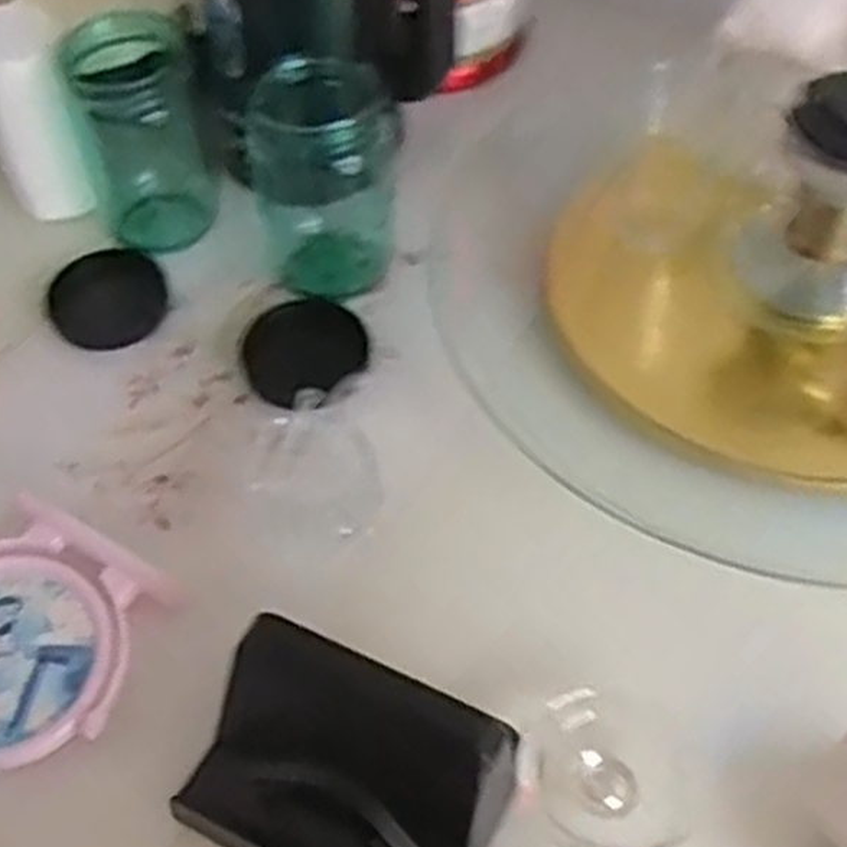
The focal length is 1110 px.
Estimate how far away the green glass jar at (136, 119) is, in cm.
71.5
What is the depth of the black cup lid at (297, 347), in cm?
69.3
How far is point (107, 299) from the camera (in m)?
0.71
